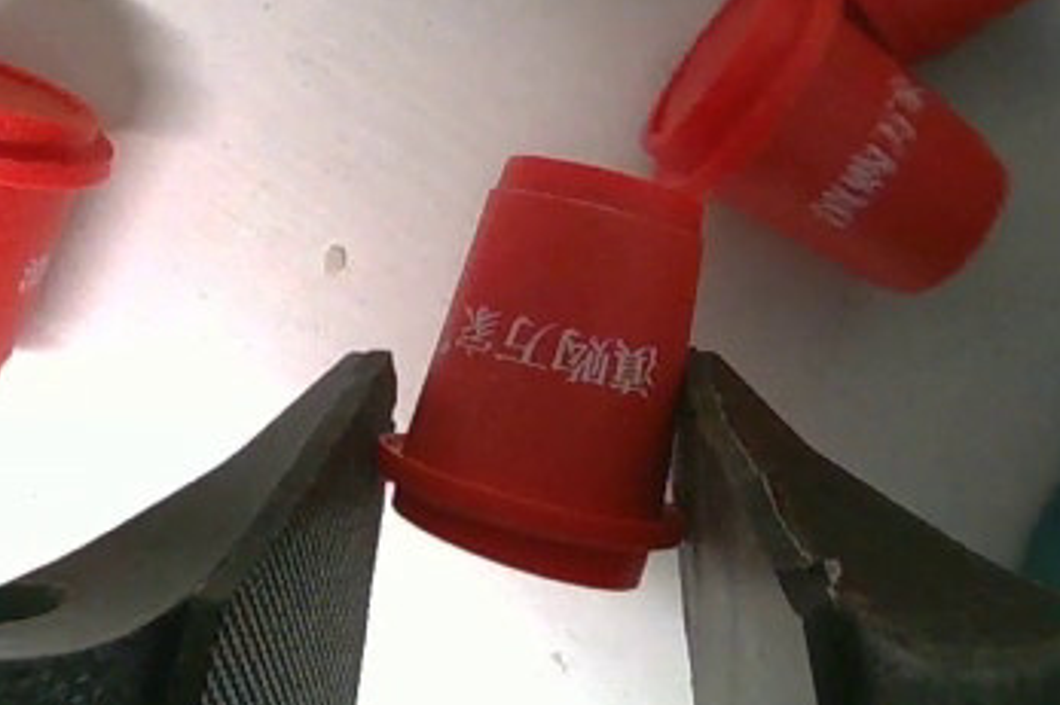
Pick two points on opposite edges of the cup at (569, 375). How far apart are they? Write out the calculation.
True span ≈ 4.5 cm
Edges: (508, 561), (635, 179)
Apparent span = √((635 - 508)² + (561 - 179)²) = 403 px
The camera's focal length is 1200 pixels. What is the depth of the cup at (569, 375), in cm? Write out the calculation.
Distance from the camera = focal length × true span / apparent span = 1200 × 4.5 / 403 = 13.4 cm
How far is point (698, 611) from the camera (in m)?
0.116
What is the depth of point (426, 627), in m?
0.185
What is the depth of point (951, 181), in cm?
15.8
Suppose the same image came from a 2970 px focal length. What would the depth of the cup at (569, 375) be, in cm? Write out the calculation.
Distance from the camera = focal length × true span / apparent span = 2970 × 4.5 / 403 = 33.2 cm
